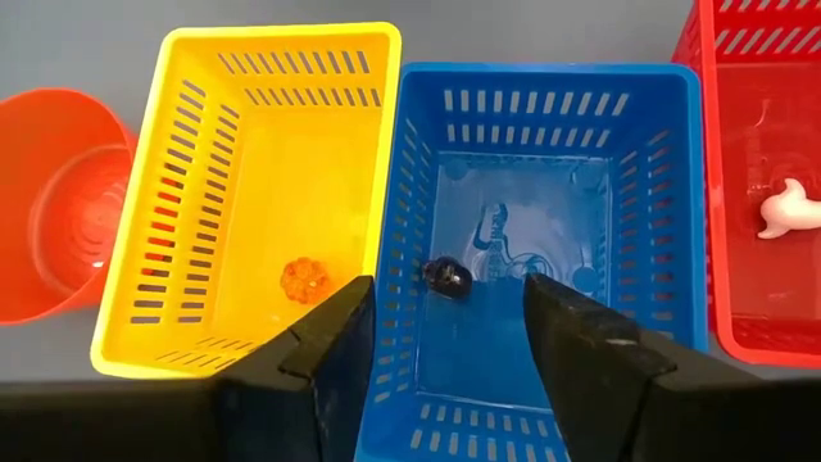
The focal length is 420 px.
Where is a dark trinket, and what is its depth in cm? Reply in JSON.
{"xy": [448, 277], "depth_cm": 19.0}
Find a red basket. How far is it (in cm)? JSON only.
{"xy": [770, 295], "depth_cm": 17.9}
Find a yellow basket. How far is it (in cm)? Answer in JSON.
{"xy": [257, 193], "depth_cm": 23.1}
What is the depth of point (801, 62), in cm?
19.5
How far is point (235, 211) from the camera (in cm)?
23.0
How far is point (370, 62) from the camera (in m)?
0.190
